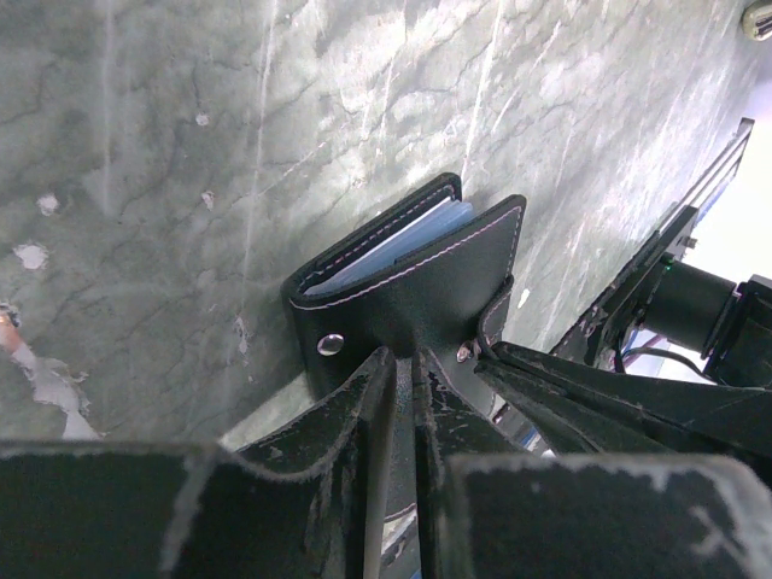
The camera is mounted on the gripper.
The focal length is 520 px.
Q1. gap between jaw tips and the black leather holder @ (432, 302)? Report lengths in inches.
A1. 0.7 inches

